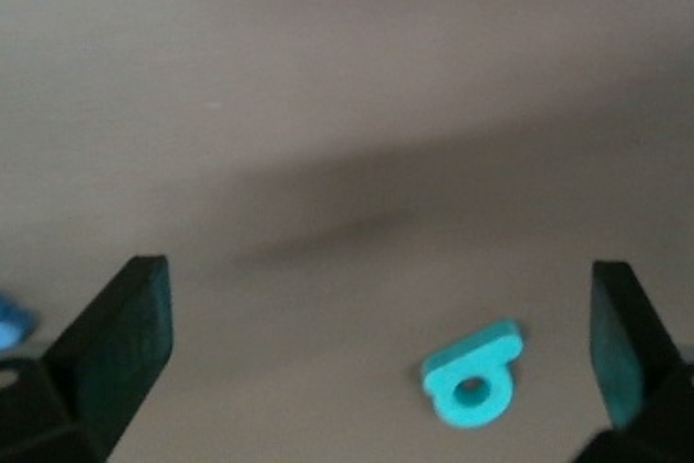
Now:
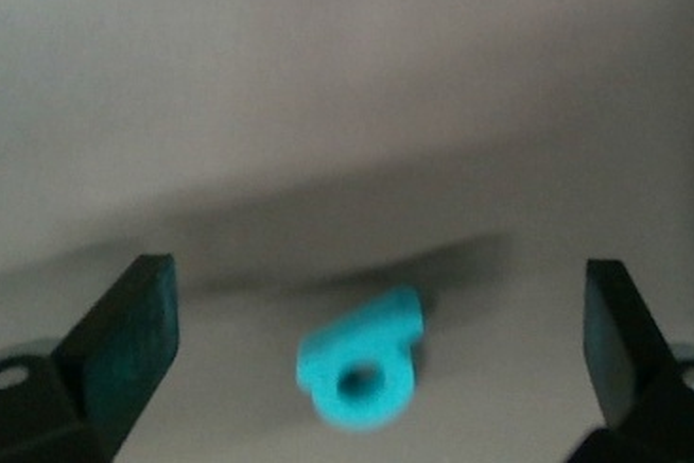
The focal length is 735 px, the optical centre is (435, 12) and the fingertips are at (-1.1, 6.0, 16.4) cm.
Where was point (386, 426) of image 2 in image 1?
[490, 425]
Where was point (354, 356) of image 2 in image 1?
[468, 372]
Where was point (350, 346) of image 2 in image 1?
[465, 365]
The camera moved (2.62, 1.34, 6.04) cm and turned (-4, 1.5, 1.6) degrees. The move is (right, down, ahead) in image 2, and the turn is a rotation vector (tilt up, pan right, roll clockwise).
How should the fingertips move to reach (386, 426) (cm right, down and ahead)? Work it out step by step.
In image 1: (490, 425)
Lens distortion: small
With the camera's turn undone = (490, 425) rotated by (4, -1.5, -1.6) degrees = (479, 358)
Shift in x = 479 − 386 = 93 px
Pixels from centre = 479 − 435 = 44 px
Depth = (focal length × move right − pixels from centre × move ahead) / shift = (735 × 2.62 − 44 × 6.04) / 93 = (1925.7 − 265.76) / 93 = 1659.94 / 93 = 17.8 cm
Right of the camera = (x − centre x) × depth / focal length = (386 − 435) × 17.8 / 735 = -1.2 cm
Down from the camera = (y − centre y) × depth / focal length = (426 − 12) × 17.8 / 735 = 10.0 cm
Offset = (right, down, depth) − fingertips = (-1.2, 10.0, 17.8) − (-1.1, 6.0, 16.4) = (-0.1, 4.0, 1.4) cm
Between the fingers? no
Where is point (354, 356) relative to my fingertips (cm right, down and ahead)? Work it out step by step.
In image 1: (468, 372)
Lens distortion: small
With the camera's turn undone = (468, 372) rotated by (4, -1.5, -1.6) degrees = (457, 309)
Shift in x = 457 − 354 = 103 px
Pixels from centre = 457 − 435 = 22 px
Depth = (focal length × move right − pixels from centre × move ahead) / shift = (735 × 2.62 − 22 × 6.04) / 103 = (1925.7 − 132.88) / 103 = 1792.82 / 103 = 17.4 cm
Right of the camera = (x − centre x) × depth / focal length = (354 − 435) × 17.4 / 735 = -1.9 cm
Down from the camera = (y − centre y) × depth / focal length = (356 − 12) × 17.4 / 735 = 8.1 cm
Offset = (right, down, depth) − fingertips = (-1.9, 8.1, 17.4) − (-1.1, 6.0, 16.4) = (-0.8, 2.1, 1.0) cm
Between the fingers? no
